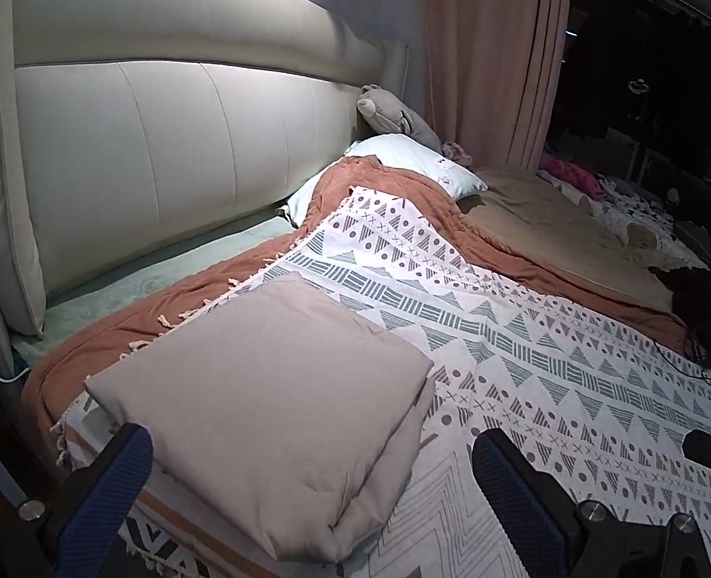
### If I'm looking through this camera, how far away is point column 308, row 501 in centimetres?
28.6 cm

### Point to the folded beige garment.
column 266, row 427

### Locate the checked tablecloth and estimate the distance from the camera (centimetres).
no checked tablecloth in view

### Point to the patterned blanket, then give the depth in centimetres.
column 562, row 371, 66.7 cm

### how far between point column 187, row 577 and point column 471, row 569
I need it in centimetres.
28.5 cm

